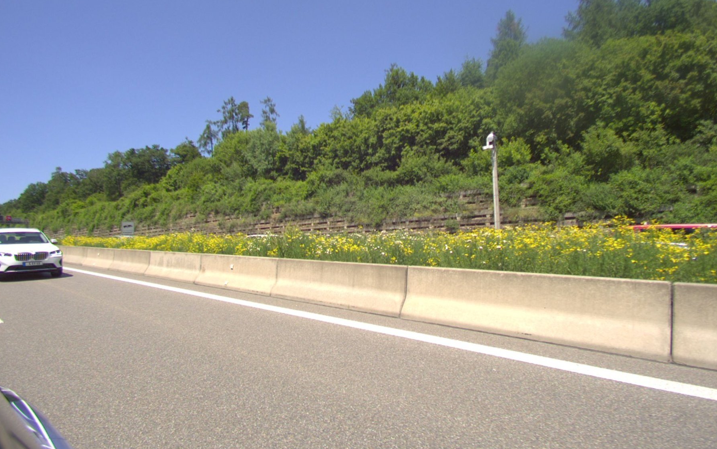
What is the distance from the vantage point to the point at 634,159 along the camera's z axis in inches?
988

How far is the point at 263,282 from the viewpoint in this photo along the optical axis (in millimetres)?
9154

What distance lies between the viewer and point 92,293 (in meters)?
9.92

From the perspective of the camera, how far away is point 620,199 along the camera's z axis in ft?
81.6

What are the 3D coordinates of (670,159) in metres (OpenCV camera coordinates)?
(18.61, -3.78, 24.08)

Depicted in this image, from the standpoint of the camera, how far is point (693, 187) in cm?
2257

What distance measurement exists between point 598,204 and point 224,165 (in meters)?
51.2

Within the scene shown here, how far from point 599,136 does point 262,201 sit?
35.7 m

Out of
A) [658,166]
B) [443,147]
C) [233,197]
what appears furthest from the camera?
[233,197]

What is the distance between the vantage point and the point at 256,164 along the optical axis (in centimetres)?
5712

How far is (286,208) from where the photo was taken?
45.5 meters

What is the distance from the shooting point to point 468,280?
235 inches

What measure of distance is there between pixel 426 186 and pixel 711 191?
18.0 m

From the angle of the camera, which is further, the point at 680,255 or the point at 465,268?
the point at 465,268

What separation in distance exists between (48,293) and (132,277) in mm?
3652

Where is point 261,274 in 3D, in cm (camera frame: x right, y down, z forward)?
(-227, 114, 927)

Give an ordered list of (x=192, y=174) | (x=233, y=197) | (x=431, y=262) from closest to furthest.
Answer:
(x=431, y=262) < (x=233, y=197) < (x=192, y=174)

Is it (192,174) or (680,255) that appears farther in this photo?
(192,174)

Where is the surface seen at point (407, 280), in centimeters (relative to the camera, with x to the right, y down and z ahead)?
(81, 90, 664)

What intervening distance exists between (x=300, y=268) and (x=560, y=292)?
5.07 m

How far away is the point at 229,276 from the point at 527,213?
23.4m

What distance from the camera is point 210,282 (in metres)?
10.5
